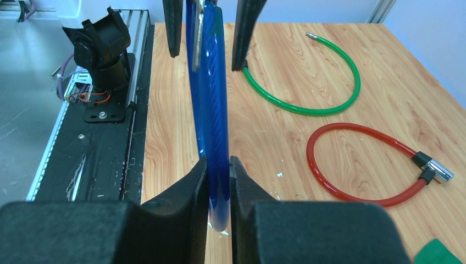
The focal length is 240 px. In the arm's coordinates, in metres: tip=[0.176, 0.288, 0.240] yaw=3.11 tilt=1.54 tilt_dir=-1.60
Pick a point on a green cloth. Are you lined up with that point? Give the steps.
Green cloth: pixel (439, 251)
Going straight down, the gripper lands at: (221, 161)
Error right in the picture ≈ 0.341 m
Error up in the picture ≈ 0.001 m
Picture right, in the arm's axes = (cos(yaw), sin(yaw)) = (cos(3.11), sin(3.11)) = (-1.000, 0.032)
Picture up, in the arm's axes = (-sin(yaw), cos(yaw)) = (-0.032, -1.000)
Move = error right * picture right + error up * picture up = 0.341 * (-1.000, 0.032) + 0.001 * (-0.032, -1.000) = (-0.341, 0.010) m
New position = tip + move = (0.176, 0.288) + (-0.341, 0.010) = (-0.165, 0.298) m
Length of the move = sqrt((-0.341)^2 + 0.010^2) = 0.341 m
Lined up (within 0.02 m)? 0.341 >= 0.02, so no
